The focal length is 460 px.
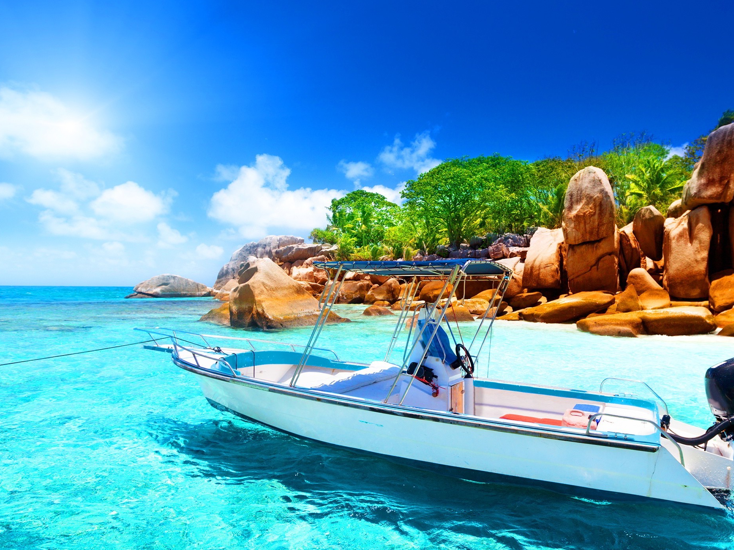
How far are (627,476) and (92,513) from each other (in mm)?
5569

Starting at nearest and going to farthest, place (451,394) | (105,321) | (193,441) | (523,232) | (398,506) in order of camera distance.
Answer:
(398,506) → (451,394) → (193,441) → (105,321) → (523,232)

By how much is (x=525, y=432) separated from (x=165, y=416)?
6.82 metres

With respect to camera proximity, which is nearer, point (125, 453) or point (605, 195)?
point (125, 453)

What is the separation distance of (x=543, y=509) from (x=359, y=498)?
6.71ft

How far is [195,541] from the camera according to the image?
4.45m

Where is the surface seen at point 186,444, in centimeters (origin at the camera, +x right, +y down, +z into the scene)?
(-273, 262, 715)

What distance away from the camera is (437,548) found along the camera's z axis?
13.8 feet

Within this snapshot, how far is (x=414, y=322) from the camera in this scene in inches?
253

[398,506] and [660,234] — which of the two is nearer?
[398,506]

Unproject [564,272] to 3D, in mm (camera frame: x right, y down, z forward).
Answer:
(9831, -110, 22326)

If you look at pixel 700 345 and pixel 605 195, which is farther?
pixel 605 195

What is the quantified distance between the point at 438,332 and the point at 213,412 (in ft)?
16.3

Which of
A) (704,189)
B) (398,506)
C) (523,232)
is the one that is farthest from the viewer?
(523,232)

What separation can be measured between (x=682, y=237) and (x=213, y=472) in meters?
20.3

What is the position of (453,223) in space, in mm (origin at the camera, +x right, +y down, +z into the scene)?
(6555, -3805, 34372)

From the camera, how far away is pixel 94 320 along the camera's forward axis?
27.5m

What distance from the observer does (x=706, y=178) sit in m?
18.6

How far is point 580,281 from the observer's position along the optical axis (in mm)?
21051

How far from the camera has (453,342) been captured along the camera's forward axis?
6847 mm

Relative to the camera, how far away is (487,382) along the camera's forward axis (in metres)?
6.35

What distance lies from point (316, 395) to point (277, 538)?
5.62ft

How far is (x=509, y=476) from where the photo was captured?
481cm
